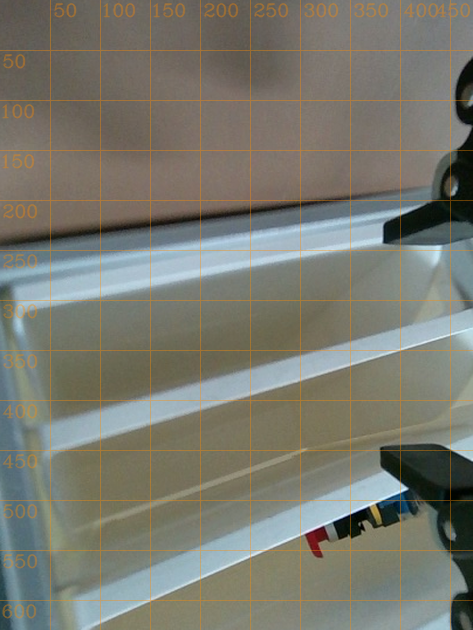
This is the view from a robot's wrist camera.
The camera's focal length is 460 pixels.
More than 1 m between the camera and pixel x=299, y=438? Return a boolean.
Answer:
False
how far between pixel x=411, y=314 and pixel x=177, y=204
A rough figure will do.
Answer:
Approx. 0.19 m
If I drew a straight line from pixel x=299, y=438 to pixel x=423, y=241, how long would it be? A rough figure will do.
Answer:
Approx. 0.48 m
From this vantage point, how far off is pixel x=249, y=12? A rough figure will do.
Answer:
Approx. 0.13 m
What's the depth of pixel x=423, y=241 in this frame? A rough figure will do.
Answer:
Approx. 0.15 m
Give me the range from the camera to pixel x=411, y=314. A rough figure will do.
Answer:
Approx. 0.33 m
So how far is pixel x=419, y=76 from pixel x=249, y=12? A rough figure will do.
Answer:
Approx. 0.09 m
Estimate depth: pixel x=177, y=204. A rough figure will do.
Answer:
Approx. 0.23 m
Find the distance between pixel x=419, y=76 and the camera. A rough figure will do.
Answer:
Approx. 0.18 m
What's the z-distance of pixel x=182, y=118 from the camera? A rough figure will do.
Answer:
Approx. 0.17 m
